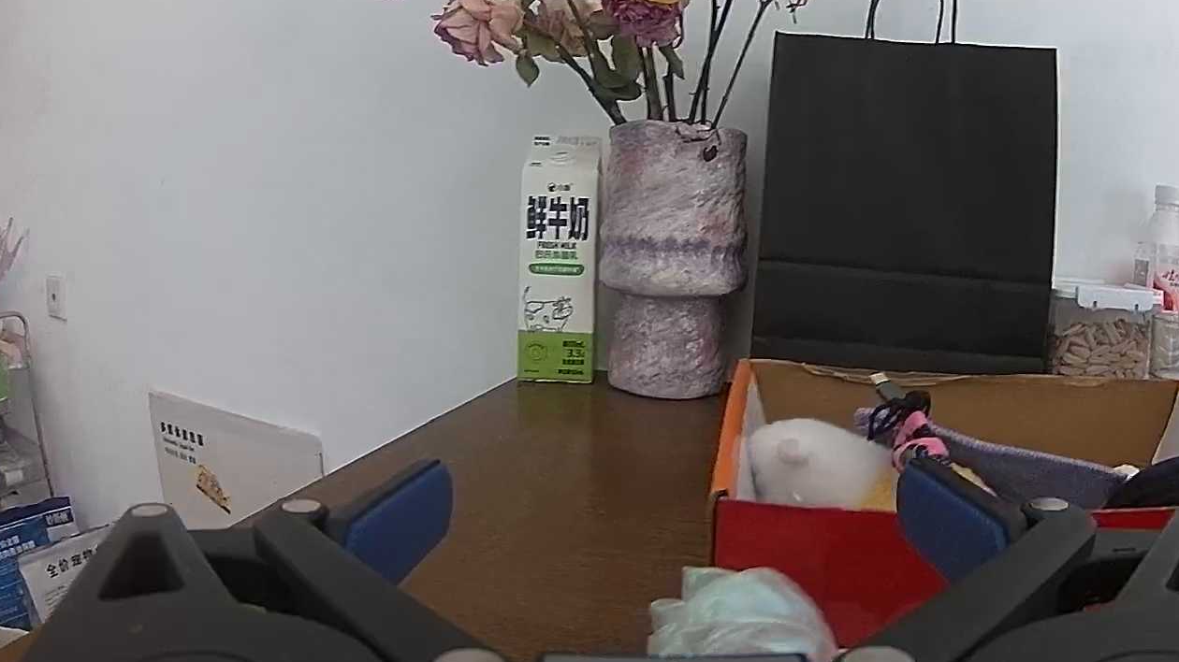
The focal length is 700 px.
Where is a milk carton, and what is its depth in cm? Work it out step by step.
Location: (559, 186)
Edges: (520, 257), (596, 260)
Size in pixels = sqrt((596 - 520)^2 + (260 - 257)^2) = 76 px
Actual size: about 7.2 cm
Depth = focal length * actual size / size in pixels = 700 * 7.2 / 76 = 66.3 cm
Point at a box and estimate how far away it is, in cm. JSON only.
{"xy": [855, 562], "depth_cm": 22.3}
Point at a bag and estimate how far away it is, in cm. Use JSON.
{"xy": [907, 228], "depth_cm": 56.2}
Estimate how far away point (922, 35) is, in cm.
63.6
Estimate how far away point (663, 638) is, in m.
0.187
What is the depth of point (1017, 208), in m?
0.532
